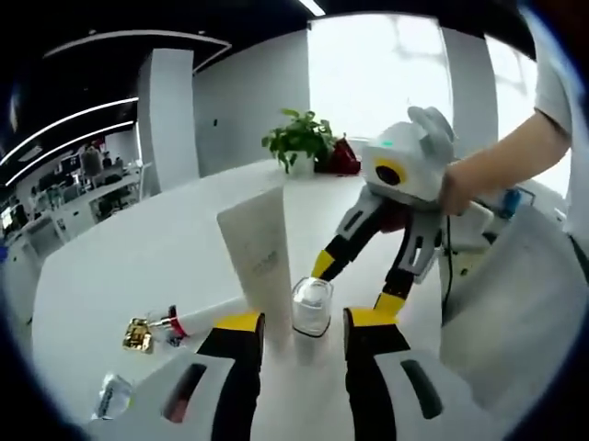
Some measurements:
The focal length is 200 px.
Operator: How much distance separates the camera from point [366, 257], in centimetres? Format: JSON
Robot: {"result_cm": 36.1}
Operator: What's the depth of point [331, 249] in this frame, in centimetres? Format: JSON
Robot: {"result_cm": 19.5}
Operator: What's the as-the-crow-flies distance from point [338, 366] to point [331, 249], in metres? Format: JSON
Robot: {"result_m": 0.140}
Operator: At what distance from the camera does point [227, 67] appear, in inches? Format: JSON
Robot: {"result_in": 92.8}
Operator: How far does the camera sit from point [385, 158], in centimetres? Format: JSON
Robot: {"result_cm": 13.2}
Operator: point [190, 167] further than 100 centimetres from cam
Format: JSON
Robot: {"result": true}
